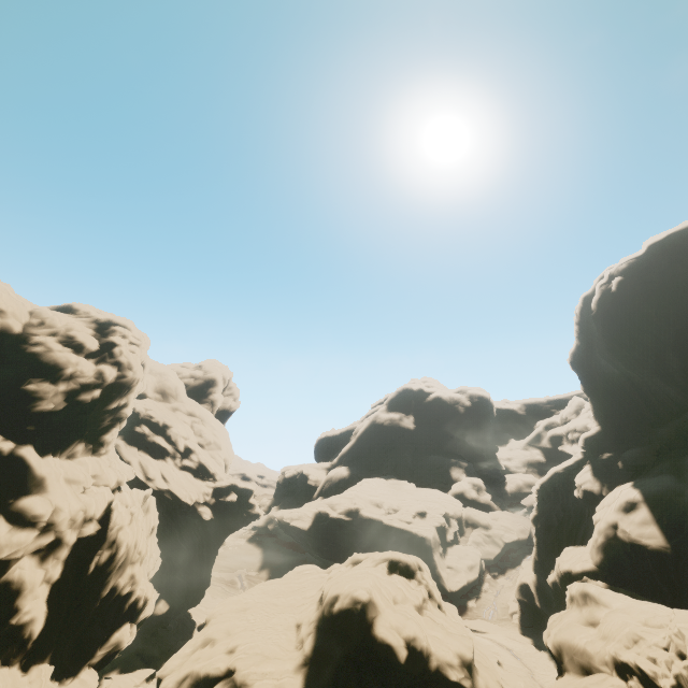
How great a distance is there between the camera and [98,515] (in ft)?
105

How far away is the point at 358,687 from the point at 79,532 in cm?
2602

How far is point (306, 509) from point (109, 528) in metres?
45.3

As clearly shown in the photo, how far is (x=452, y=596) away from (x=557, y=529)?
19.6m

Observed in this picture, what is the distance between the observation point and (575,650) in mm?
22734

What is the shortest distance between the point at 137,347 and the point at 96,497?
714 inches

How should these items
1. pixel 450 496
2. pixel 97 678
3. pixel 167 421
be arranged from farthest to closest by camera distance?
pixel 450 496
pixel 167 421
pixel 97 678

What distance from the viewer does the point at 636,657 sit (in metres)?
19.9

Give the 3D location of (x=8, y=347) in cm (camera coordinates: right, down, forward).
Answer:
(-3400, 38, 3481)

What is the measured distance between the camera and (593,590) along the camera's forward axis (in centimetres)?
2527

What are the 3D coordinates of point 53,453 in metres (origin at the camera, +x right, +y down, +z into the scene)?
(-27.68, 10.39, 32.75)

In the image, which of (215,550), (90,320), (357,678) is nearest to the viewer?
(357,678)

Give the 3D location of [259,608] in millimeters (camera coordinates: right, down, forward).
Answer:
(-8233, 25854, 33562)

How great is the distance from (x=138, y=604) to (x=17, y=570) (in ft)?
47.0

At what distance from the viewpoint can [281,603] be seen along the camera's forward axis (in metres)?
34.3

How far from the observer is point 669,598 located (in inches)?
1107

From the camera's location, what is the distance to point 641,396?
40.9 meters

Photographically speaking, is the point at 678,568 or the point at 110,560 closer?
the point at 678,568

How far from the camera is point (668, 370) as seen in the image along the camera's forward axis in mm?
37094

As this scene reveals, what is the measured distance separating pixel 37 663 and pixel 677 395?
63.3 m

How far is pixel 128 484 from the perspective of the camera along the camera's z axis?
5112 cm

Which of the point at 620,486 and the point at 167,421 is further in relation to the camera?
the point at 167,421

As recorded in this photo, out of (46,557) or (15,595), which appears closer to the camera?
(15,595)
